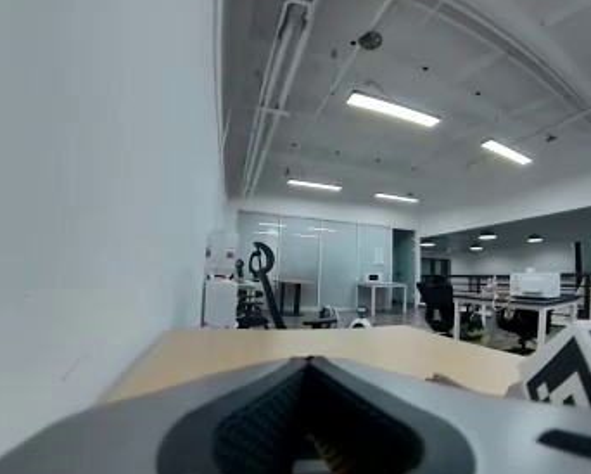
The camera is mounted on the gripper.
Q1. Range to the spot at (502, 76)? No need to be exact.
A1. 245 cm from the camera.

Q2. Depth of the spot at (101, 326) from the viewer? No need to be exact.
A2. Roughly 39 cm from the viewpoint.

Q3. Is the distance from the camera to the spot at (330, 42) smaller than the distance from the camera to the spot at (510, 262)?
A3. Yes.

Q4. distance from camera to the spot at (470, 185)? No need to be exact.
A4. Somewhere near 489 cm.

